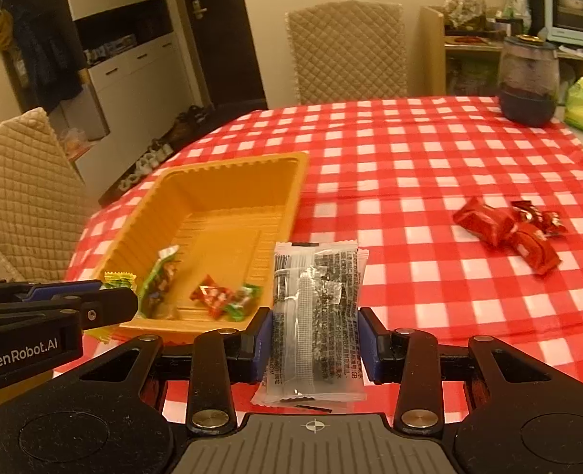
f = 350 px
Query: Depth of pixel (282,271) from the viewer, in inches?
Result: Approximately 6.1 inches.
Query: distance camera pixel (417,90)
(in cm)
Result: Approximately 139.2 centimeters.
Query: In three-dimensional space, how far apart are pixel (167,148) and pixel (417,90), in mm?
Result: Approximately 1980 millimeters.
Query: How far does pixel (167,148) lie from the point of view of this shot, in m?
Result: Approximately 2.647 meters.
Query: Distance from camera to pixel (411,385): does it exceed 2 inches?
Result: Yes.
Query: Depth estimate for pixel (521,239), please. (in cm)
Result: Approximately 31.9 centimeters.
